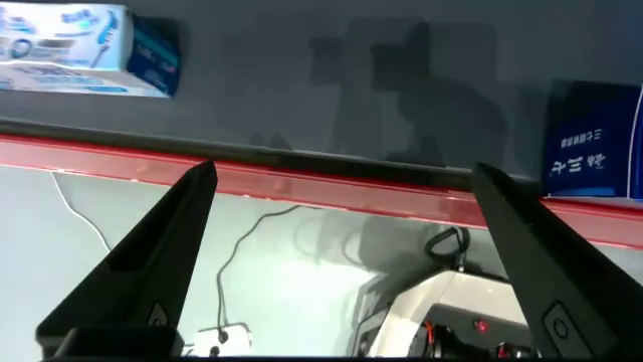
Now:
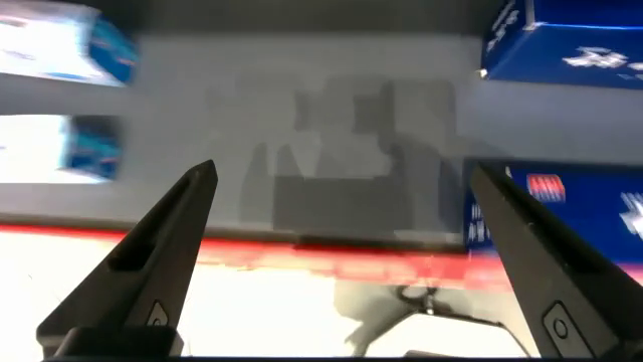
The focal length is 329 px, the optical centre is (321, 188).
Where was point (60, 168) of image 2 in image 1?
[121, 72]
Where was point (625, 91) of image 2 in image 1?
out of view
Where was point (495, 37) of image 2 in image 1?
out of view
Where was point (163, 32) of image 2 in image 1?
out of view
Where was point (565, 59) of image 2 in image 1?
out of view
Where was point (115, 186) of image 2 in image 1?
[175, 102]
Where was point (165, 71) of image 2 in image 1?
out of view
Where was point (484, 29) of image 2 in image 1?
out of view
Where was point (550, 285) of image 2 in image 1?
on the gripper
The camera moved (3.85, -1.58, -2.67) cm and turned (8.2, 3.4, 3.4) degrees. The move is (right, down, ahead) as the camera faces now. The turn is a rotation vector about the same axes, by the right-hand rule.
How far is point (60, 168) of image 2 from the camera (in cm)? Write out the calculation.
In image 1: (121, 72)
Lens distortion: small
With the camera's turn undone = (121, 72) rotated by (-8.2, -3.4, -3.4) degrees = (96, 132)
Parallax in x = 96 - 60 = 36 px
Pixels from centre = 96 - 321 = -225 px
Depth = (focal length * move right - pixels from centre * move ahead) / parallax = (329 * 3.85 - (-225) * (-2.67)) / 36 = (1266.65 - 600.75) / 36 = 665.9 / 36 = 18.5 cm
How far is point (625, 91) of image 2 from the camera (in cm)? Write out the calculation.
In image 1: out of view, so can't triangulate
Depth by eye ~ 19.8 cm
